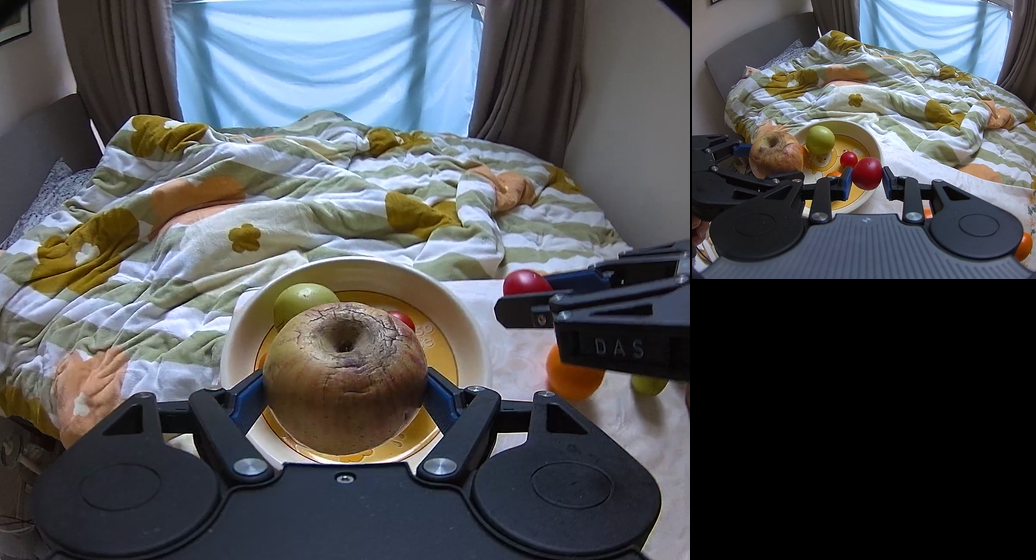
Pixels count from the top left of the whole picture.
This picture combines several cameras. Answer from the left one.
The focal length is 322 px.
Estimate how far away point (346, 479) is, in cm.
6.1
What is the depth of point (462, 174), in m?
0.755
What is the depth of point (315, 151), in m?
0.854
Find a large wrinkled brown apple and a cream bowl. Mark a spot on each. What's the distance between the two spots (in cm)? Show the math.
Large wrinkled brown apple: at (345, 379), depth ≈ 10.6 cm
Cream bowl: at (470, 332), depth ≈ 23.6 cm
Difference in the image plane ≈ 9.7 cm
Depth difference = 23.6 - 10.6 = 13.0 cm
Straight-line distance = √(difference in the image plane² + depth difference²) = √(9.7² + 13.0²) = 16.2 cm
